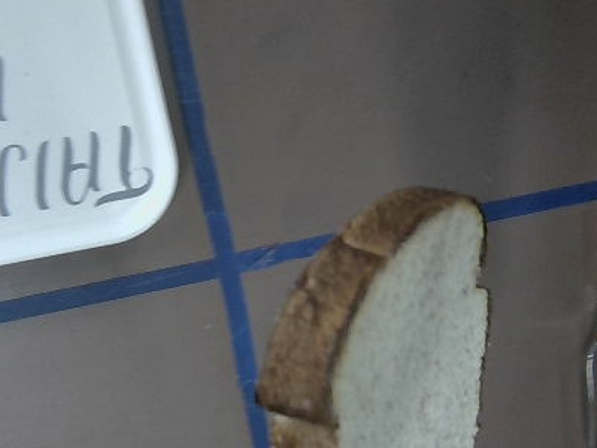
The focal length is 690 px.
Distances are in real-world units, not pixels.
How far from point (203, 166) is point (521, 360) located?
0.192m

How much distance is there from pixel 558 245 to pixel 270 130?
156 mm

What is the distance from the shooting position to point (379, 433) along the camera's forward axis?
6.12 inches

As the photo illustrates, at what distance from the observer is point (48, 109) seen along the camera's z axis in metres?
0.291

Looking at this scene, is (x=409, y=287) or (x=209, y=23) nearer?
(x=409, y=287)

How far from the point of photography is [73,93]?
0.956ft

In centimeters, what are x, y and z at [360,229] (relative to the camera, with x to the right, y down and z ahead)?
(1.3, 0.1, 15.1)

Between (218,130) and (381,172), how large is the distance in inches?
3.06

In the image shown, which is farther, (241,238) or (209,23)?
(241,238)

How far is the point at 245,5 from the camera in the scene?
29.9 centimetres

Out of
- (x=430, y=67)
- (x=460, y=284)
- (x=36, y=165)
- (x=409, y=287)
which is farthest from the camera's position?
(x=430, y=67)

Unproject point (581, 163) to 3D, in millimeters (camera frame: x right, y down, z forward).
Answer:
(136, -29, 343)

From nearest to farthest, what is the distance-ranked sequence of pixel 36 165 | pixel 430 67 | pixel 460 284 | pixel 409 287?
pixel 409 287
pixel 460 284
pixel 36 165
pixel 430 67

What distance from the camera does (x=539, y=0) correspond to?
322mm

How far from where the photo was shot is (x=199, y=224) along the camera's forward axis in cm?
31.6

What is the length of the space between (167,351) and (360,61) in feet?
0.527

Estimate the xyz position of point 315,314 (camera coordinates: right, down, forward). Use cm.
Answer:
(0.3, 1.8, 13.7)

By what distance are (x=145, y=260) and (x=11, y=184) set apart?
6.7 centimetres

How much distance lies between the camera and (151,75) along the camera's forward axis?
0.961 ft

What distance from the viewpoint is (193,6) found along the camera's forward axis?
0.967ft

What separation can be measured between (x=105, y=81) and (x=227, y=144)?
2.29 inches

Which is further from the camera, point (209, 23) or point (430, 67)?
point (430, 67)

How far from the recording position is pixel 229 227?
319 millimetres
